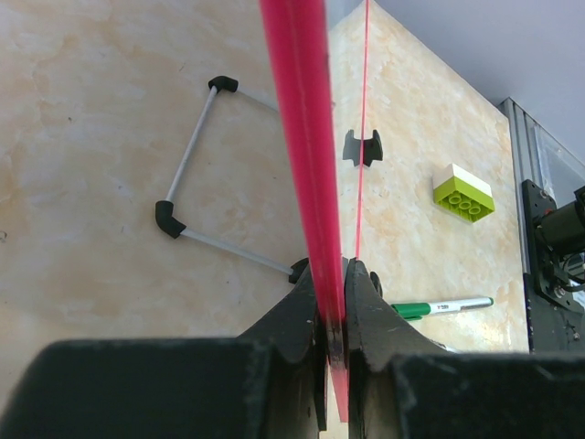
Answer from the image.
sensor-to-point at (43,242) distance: 22.8 cm.
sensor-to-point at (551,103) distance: 68.1 cm.
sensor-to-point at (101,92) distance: 28.6 cm.
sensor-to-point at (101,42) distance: 30.5 cm.
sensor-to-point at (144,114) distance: 29.5 cm.
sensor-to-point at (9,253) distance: 21.8 cm.
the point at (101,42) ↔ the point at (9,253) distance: 17.1 cm.
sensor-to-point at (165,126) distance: 30.0 cm.
